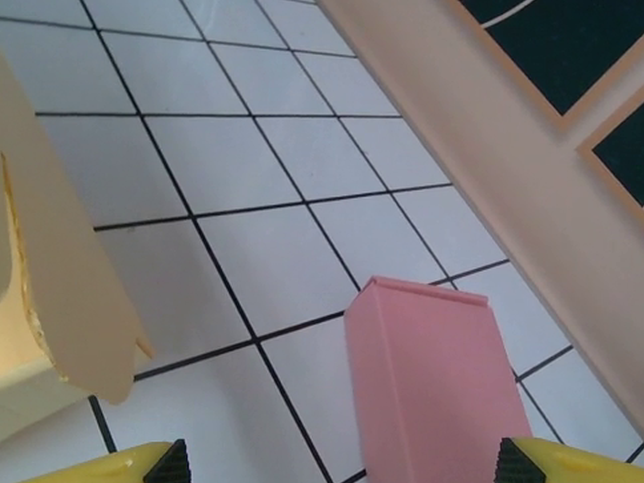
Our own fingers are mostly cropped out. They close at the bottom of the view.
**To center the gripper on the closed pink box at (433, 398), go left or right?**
Right

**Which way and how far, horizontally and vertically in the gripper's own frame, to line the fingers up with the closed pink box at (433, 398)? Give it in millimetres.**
57 mm to the right, 131 mm down

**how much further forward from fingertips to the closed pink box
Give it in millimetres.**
About 179 mm

